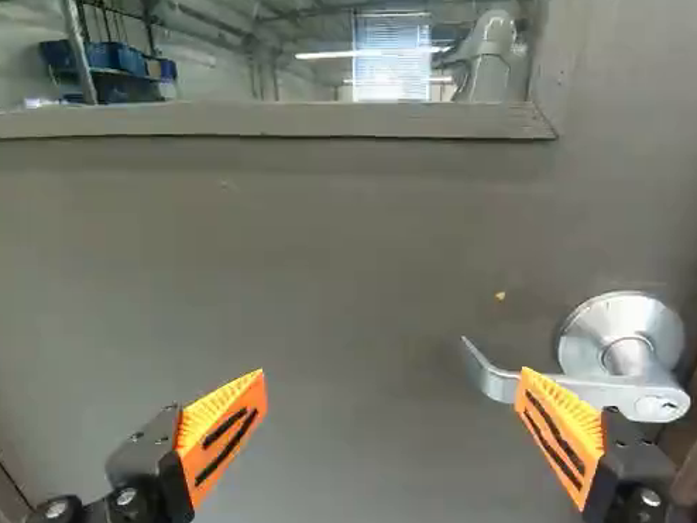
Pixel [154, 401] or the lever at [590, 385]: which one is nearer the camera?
the lever at [590, 385]

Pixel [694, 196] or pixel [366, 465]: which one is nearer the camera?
pixel [694, 196]

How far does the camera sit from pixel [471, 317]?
approximately 26 cm

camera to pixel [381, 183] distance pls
approximately 25 cm

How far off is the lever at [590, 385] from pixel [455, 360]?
approximately 11 cm

